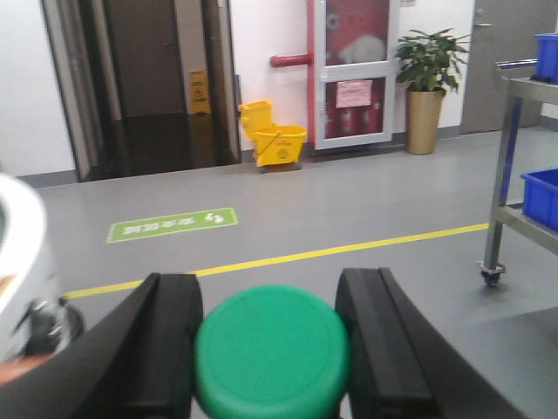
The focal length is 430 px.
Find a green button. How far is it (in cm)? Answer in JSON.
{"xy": [272, 361], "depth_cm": 8.9}
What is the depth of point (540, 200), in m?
1.55
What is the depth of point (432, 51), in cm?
337.6
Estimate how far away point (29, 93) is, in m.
3.19
